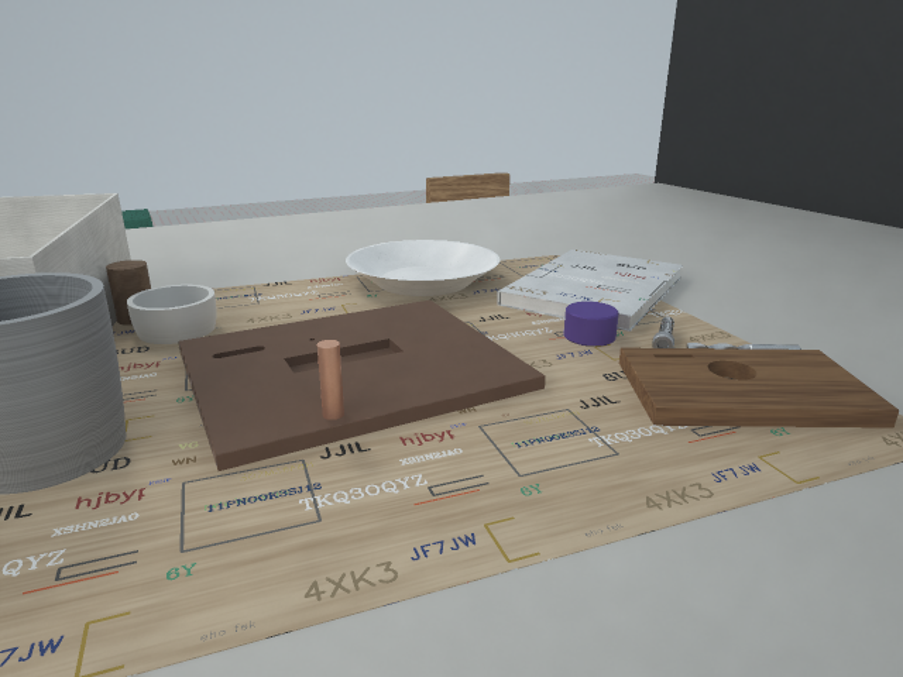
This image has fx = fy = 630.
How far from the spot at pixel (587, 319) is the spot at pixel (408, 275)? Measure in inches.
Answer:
8.8 in
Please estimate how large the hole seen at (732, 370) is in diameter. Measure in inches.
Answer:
1.2 in
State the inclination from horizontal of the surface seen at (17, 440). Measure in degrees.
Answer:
86 deg
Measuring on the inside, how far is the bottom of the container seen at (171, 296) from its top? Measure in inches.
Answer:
1.0 in
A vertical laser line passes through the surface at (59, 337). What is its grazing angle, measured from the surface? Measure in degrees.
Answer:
1 deg
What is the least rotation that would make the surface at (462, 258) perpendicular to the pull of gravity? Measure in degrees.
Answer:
35 deg
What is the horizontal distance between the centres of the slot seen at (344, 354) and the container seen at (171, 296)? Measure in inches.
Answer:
6.3 in
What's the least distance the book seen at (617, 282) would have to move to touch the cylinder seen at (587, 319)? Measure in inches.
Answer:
0.3 in
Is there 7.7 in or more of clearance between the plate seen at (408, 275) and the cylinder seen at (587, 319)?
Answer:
no
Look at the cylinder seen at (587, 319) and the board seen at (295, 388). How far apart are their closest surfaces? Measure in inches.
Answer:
2.5 in
